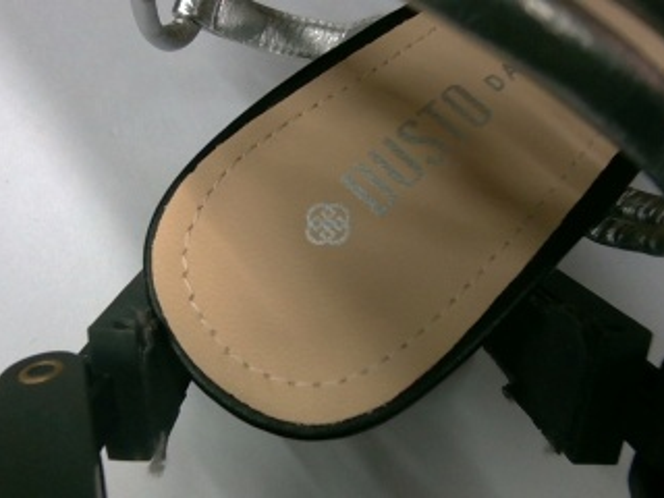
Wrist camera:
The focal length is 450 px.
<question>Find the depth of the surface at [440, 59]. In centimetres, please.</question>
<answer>The surface at [440, 59] sits about 8.2 cm away.</answer>
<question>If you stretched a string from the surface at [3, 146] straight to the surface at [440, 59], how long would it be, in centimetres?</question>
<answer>About 13.3 cm apart.</answer>
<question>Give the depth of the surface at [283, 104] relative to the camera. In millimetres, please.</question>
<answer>About 77 mm from the camera.</answer>
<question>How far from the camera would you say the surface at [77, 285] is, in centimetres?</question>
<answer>I'd say 12.2 cm.</answer>
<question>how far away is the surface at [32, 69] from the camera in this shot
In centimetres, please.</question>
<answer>About 14.1 cm.</answer>
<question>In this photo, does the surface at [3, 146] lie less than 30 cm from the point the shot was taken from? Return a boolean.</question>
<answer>true</answer>
